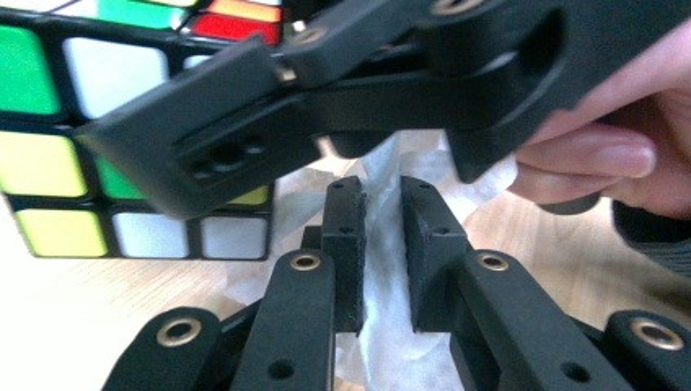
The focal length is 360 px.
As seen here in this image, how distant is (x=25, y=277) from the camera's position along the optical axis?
0.493 feet

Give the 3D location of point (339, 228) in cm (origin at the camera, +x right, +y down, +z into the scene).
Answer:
(-0.1, 0.8, 8.9)

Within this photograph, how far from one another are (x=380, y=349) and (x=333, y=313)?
36 mm

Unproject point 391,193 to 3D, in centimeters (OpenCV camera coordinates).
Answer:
(1.4, -0.1, 10.8)

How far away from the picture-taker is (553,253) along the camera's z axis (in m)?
0.188

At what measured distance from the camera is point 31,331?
0.136 metres

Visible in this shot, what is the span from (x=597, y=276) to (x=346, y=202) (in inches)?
6.16

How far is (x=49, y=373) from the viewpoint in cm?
12.8

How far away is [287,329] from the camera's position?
6.2 cm

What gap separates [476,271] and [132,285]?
14.4cm

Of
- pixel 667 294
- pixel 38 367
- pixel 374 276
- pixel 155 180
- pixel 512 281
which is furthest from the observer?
pixel 667 294

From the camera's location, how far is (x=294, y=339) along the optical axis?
0.197ft

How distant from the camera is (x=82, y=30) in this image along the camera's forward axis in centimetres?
4.9

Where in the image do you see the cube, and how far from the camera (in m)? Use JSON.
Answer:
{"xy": [46, 165], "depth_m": 0.059}

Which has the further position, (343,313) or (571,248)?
(571,248)

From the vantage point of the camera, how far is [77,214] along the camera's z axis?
6.6cm

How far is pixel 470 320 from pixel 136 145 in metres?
0.073

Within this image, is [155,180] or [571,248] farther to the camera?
[571,248]

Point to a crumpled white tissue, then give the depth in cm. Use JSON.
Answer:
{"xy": [383, 342], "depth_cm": 9.7}
